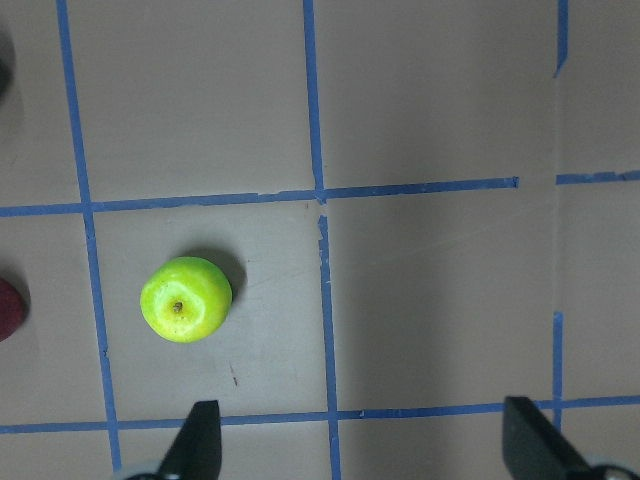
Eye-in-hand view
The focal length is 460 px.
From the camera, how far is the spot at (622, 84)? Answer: The camera is 17.7 inches from the spot at (622, 84).
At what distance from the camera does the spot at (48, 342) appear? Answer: About 19.5 inches from the camera.
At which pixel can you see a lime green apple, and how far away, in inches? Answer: (187, 298), 16.6 inches
